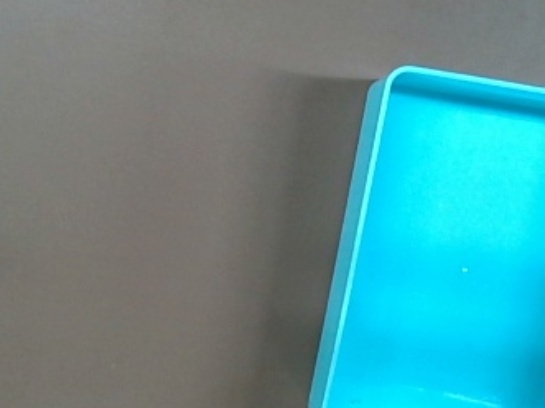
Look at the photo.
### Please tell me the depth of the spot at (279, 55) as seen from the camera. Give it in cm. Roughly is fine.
Roughly 52cm.

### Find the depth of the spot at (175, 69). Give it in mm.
Roughly 515mm.

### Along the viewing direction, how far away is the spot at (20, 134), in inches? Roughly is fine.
Approximately 20in.

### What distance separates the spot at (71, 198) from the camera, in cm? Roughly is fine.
Around 53cm.

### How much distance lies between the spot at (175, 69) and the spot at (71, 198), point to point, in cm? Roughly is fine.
Approximately 14cm.

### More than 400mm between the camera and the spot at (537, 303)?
yes

